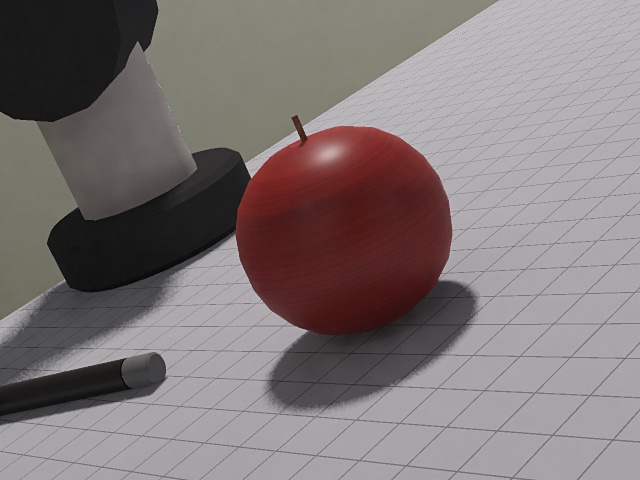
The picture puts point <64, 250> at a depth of 70 cm.
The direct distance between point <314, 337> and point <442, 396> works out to 11 cm.
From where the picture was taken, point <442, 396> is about 41 cm away.
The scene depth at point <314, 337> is 50 cm.
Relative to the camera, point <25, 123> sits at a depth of 353 cm.
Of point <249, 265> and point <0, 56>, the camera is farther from point <0, 56>.
